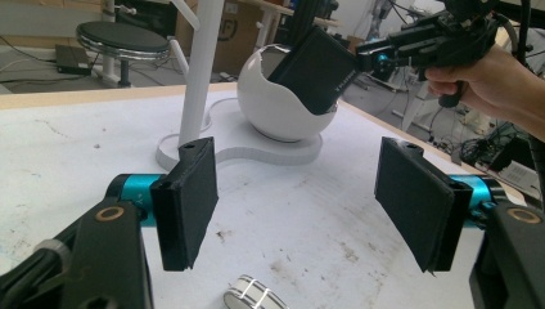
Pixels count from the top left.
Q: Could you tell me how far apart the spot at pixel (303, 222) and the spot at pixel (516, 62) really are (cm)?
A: 28.9 centimeters
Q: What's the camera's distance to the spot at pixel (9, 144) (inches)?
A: 9.5 inches
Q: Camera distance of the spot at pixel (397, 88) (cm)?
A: 395.9 centimeters
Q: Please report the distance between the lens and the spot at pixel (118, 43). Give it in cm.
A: 95.8 centimeters
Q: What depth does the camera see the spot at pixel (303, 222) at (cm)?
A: 26.9 centimeters
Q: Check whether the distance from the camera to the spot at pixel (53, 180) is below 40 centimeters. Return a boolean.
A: True
